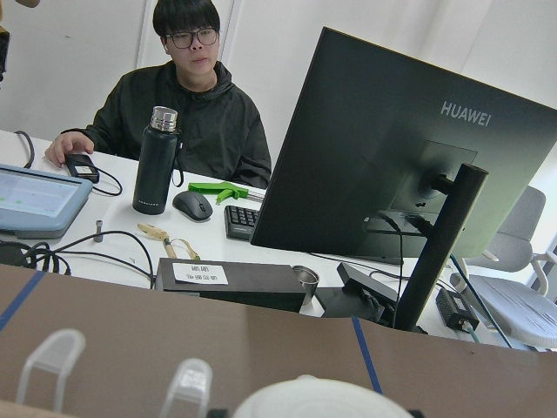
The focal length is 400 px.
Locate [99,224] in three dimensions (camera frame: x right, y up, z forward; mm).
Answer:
(-321, -30, 719)

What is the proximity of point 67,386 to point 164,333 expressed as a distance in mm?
109

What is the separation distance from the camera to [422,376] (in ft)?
1.62

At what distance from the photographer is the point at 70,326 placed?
411mm

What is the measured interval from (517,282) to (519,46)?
1.08 metres

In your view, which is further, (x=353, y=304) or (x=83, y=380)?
(x=353, y=304)

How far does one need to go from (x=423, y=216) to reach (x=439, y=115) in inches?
7.04

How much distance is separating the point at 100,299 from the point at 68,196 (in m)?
0.41

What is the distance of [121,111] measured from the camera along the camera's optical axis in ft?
4.00

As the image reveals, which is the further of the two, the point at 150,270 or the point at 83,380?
the point at 150,270

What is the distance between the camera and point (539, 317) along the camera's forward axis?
1669mm

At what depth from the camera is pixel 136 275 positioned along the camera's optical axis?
2.232ft

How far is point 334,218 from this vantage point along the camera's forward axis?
61.9 centimetres

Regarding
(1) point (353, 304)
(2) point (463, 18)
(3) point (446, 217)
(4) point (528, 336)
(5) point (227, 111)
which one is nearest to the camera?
(3) point (446, 217)

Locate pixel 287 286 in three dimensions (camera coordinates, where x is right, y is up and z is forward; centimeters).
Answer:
(1.3, -12.8, 65.7)

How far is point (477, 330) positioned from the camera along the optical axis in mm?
820

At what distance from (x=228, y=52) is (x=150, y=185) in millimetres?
1499

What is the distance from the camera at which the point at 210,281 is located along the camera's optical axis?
606mm

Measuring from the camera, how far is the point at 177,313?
1.546 ft

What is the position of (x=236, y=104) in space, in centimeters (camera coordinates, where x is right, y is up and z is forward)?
(-14.3, 33.9, 132.9)

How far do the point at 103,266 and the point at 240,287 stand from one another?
0.25 m

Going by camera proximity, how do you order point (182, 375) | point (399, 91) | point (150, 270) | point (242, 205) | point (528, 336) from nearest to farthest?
point (182, 375), point (399, 91), point (150, 270), point (242, 205), point (528, 336)

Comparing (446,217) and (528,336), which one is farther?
(528,336)
